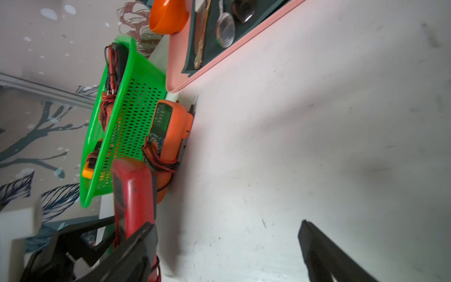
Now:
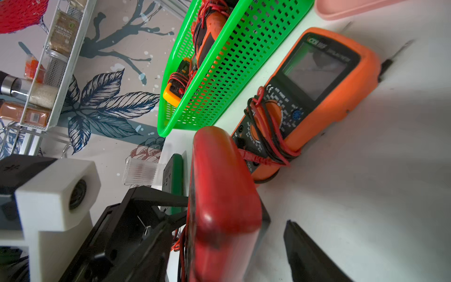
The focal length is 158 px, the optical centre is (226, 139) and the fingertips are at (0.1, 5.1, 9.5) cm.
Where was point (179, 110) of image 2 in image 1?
[96, 175]
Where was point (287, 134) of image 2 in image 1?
[160, 153]
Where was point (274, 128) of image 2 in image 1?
[154, 154]
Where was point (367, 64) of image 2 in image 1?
[175, 109]
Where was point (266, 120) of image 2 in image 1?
[150, 152]
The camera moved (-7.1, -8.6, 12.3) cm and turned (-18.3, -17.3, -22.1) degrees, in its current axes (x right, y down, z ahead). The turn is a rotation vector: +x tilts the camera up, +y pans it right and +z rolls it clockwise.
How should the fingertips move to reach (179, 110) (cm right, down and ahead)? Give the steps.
Match in image 1: (96, 175)
Lens distortion: small, but non-square pixels can throw off triangulation
Depth ≈ 26.0 cm
Right of the camera ≈ -7.6 cm
Down from the camera ≈ -4.4 cm
Offset = (right, down, depth) - fingertips = (-7.6, -4.4, 26.0) - (0.1, 5.1, 9.5) = (-7.7, -9.5, 16.5) cm
Would the fingertips close on that exact spot? no
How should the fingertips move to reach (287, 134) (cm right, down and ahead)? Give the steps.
Match in image 1: (160, 153)
Lens distortion: small
Corrected for the turn = (160, 153) rotated by (18.3, 17.3, 22.1) degrees = (218, 87)
Disparity in x = 218 - 287 = -69 px
Pixels from centre = 218 - 226 = -8 px
Depth = (focal length * move right - pixels from centre * move ahead) / disparity = (158 * (-7.1) - (-8) * 12.3) / (-69) = (-1121.8 - (-98.4)) / (-69) = -1023.4 / (-69) = 14.8 cm
Right of the camera = (x - centre x) * depth / focal length = (287 - 226) * 14.8 / 158 = 5.7 cm
Down from the camera = (y - centre y) * depth / focal length = (134 - 139) * 14.8 / 158 = -0.5 cm
Offset = (right, down, depth) - fingertips = (5.7, -0.5, 14.8) - (0.1, 5.1, 9.5) = (5.6, -5.6, 5.3) cm
Would the fingertips close on that exact spot? no
